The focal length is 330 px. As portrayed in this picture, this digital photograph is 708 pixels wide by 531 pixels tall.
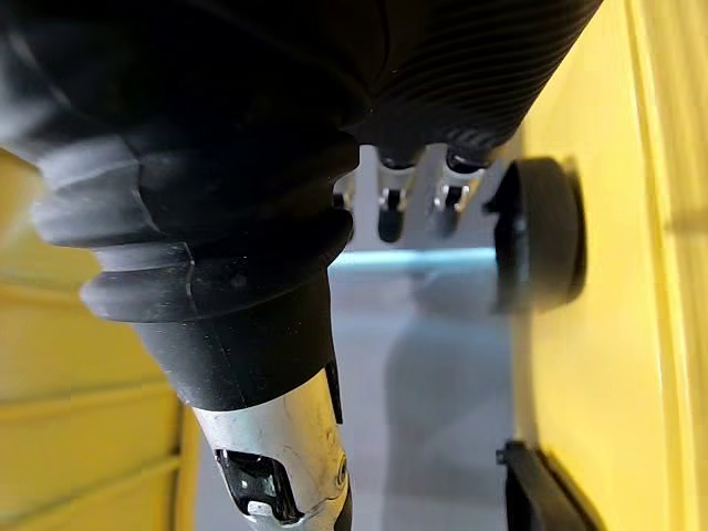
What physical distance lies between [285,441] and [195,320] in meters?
0.048

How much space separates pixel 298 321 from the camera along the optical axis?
0.080m

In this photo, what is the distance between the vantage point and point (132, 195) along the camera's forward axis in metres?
0.051

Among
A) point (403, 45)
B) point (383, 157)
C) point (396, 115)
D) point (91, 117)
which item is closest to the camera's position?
point (91, 117)

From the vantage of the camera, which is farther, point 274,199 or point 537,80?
point 537,80

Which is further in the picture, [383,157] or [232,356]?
[383,157]

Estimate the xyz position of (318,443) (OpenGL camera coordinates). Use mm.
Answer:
(-8, -49, -100)

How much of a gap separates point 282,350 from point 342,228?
33 millimetres

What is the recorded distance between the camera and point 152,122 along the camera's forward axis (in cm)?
4.6

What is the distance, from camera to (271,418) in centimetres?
9.0

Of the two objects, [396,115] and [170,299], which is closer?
[170,299]

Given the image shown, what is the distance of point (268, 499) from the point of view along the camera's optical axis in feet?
0.310

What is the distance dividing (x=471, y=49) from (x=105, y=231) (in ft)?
0.268

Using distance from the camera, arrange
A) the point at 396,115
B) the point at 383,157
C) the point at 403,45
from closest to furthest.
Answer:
the point at 403,45
the point at 396,115
the point at 383,157

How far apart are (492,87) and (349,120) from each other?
44 mm

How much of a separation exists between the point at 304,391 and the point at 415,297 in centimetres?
79.7

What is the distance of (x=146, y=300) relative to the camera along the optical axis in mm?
62

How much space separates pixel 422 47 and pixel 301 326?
67 millimetres

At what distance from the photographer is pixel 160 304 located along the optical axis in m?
0.062

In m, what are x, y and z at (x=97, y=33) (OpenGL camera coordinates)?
(-0.028, 0.028, -0.038)

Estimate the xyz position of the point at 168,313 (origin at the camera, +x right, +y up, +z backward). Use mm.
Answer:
(-33, -7, -63)

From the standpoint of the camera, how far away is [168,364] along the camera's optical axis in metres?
0.082

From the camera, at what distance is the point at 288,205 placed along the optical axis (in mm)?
61
